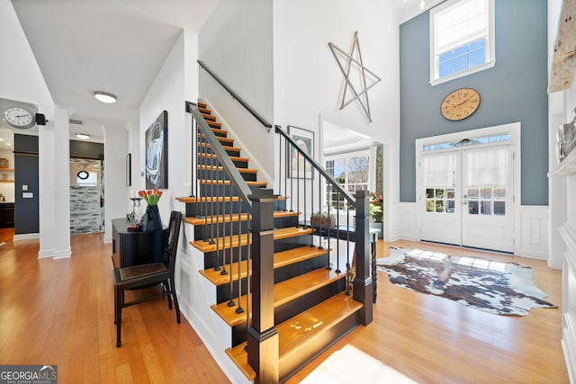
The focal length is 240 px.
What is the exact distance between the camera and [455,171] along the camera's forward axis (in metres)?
4.86

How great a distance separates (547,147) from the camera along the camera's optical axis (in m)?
3.91

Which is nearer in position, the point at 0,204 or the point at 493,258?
the point at 493,258

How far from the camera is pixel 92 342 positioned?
71.6 inches

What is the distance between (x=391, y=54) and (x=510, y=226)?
4.23 meters

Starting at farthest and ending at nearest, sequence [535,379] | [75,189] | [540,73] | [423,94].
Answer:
[75,189]
[423,94]
[540,73]
[535,379]

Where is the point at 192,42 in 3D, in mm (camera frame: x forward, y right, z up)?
(2363, -949, 1480)

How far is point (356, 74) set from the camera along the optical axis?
14.2 feet

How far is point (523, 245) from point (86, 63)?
708 centimetres

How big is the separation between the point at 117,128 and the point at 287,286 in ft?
18.7

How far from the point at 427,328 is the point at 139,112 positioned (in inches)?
214

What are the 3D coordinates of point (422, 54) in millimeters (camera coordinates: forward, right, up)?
(5355, 3020, 3090)

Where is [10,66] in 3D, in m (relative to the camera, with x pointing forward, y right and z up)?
(3.81, -4.43, 2.00)

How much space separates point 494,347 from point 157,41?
160 inches

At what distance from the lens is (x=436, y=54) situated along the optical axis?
521 centimetres

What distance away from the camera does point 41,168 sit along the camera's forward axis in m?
4.25

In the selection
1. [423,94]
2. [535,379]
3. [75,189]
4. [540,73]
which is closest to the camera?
[535,379]

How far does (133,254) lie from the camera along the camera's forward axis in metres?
2.58

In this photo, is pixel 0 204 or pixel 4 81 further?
pixel 0 204

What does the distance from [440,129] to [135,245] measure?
579cm

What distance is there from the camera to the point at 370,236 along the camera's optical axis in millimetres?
2309

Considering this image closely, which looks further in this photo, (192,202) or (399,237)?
(399,237)

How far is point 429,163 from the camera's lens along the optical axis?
5.20 metres
